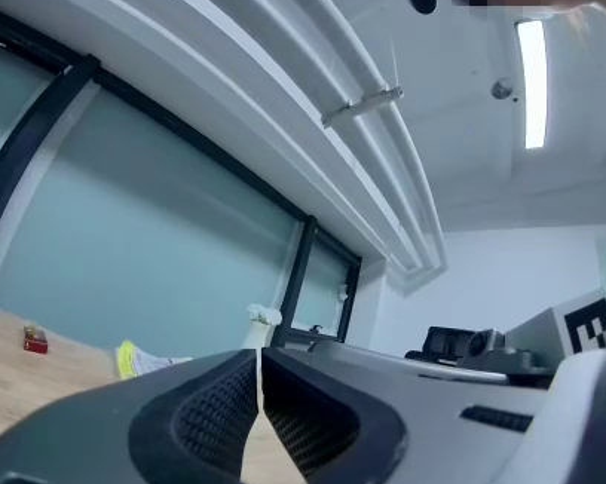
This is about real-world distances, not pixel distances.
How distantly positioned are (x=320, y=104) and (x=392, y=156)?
140.8cm

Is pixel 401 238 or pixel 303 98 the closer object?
pixel 303 98

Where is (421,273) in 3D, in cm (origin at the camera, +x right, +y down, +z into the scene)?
(153.9, 41.4, 285.8)

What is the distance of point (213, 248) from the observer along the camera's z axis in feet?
3.744

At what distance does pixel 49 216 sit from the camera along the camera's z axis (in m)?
0.526

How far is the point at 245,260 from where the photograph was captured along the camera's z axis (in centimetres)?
131.7

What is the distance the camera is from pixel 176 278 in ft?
3.181

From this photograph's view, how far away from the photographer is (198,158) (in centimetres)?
107.0

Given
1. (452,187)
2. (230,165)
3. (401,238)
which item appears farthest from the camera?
(452,187)

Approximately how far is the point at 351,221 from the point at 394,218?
1.704 ft

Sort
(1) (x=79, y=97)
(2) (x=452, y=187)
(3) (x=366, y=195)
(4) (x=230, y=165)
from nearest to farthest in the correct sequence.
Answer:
(1) (x=79, y=97) → (4) (x=230, y=165) → (3) (x=366, y=195) → (2) (x=452, y=187)

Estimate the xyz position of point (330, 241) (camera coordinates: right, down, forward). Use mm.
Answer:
(233, -5, 1920)

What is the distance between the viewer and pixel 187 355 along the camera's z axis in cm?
99.9

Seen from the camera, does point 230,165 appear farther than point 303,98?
Yes

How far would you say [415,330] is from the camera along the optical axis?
2610 millimetres

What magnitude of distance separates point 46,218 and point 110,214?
273 millimetres

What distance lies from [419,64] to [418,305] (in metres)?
2.588

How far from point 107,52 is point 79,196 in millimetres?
648

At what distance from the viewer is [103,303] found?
695 mm

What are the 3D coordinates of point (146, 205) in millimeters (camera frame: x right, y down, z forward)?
(-712, -167, 856)

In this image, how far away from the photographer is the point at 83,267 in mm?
638

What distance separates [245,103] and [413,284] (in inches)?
111.26

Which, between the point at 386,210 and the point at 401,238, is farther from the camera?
the point at 401,238
